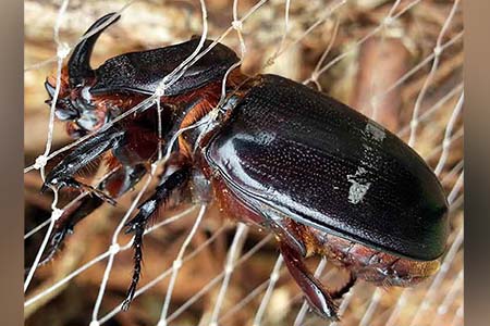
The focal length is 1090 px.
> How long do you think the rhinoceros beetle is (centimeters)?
4.1 cm
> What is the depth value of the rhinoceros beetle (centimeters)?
10.3 cm
